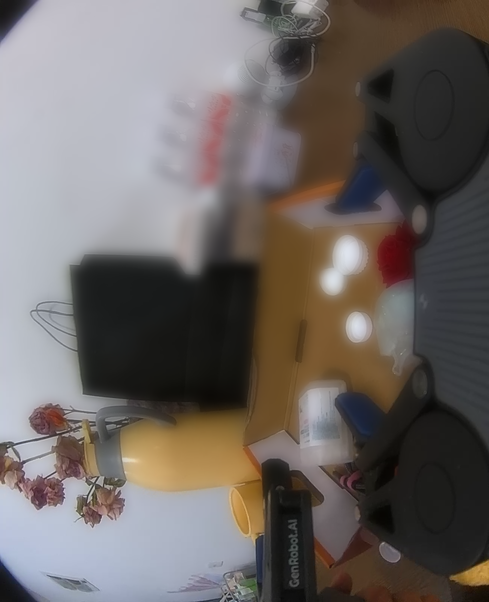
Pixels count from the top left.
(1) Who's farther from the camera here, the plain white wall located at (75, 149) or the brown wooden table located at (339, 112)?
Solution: The plain white wall.
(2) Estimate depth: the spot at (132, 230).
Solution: 45.3 cm.
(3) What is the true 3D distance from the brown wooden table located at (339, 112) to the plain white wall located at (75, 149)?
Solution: 44.4 cm.
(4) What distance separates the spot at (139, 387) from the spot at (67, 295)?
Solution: 22.6 cm.
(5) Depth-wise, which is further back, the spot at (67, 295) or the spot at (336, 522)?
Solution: The spot at (67, 295).
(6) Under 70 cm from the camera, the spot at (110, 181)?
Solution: Yes.
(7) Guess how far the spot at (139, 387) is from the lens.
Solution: 44.2 cm.
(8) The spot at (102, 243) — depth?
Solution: 43.6 cm.
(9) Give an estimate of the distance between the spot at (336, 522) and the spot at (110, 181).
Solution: 59.5 cm.
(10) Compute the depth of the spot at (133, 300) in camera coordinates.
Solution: 38.7 cm.
